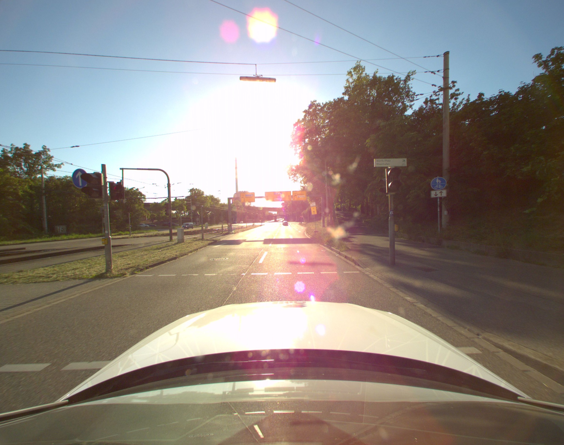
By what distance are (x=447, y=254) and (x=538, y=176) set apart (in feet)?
11.7

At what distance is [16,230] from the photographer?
2791 centimetres

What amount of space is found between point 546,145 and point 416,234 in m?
5.65

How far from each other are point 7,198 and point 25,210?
296cm

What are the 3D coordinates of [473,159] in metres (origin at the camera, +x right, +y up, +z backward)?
(9.04, 2.95, -10.18)

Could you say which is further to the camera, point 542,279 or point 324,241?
point 324,241

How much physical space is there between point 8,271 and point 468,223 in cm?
1858

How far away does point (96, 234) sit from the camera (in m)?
40.1

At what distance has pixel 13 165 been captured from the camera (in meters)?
33.2

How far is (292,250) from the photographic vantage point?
37.2 feet

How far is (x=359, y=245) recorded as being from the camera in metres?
10.9

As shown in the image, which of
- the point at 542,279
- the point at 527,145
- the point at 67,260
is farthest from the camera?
the point at 67,260

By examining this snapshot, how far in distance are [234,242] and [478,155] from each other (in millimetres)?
16001

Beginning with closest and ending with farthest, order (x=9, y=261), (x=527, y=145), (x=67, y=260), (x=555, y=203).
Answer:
1. (x=527, y=145)
2. (x=555, y=203)
3. (x=67, y=260)
4. (x=9, y=261)

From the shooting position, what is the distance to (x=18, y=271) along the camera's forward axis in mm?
7331

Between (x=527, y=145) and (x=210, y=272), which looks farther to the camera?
(x=527, y=145)

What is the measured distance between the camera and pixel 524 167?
7737mm

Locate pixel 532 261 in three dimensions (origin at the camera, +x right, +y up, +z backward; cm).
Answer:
(661, -107, -565)

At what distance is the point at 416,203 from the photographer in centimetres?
1351

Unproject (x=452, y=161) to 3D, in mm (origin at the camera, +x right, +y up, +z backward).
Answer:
(9843, 3465, -12451)

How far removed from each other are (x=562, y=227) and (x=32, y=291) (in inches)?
594

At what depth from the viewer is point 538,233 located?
7212 millimetres

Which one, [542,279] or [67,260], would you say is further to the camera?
[67,260]
